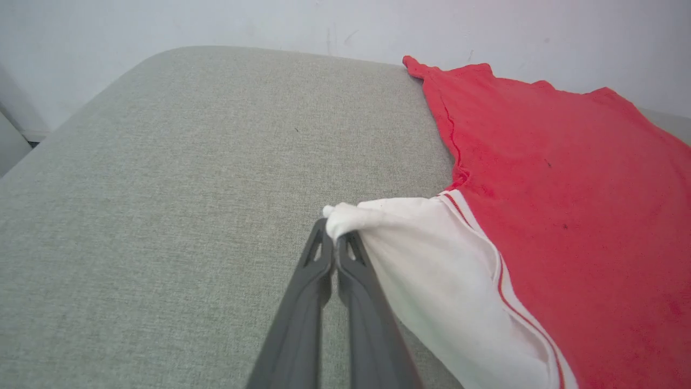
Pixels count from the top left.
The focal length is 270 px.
Operator: Looking at this photo, what's the depth of point column 198, row 317 in centimeters?
Robot: About 13.5 cm from the camera.
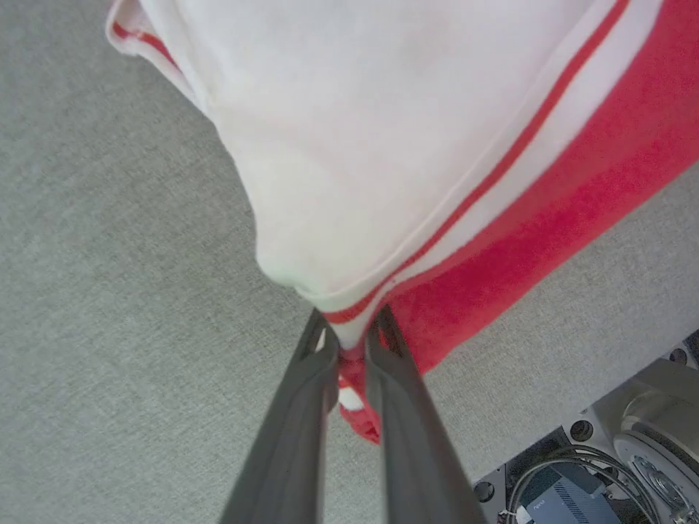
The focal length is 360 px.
Operator: Looking at this photo, what's the depth of point column 132, row 489 in centimeters?
Robot: About 14.8 cm from the camera.
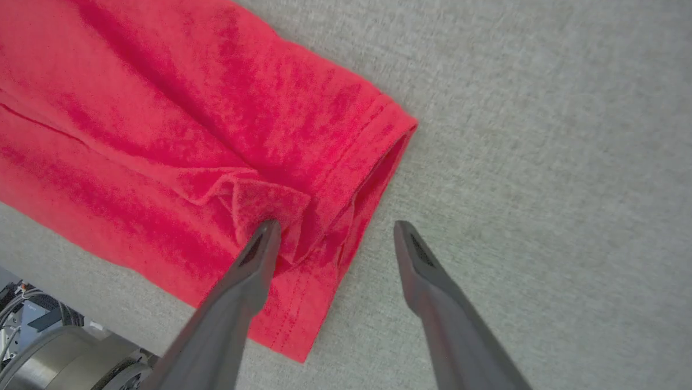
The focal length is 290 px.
Operator: Looking at this photo, what's the depth of point column 517, row 310 in centimeters?
Robot: About 12.7 cm from the camera.
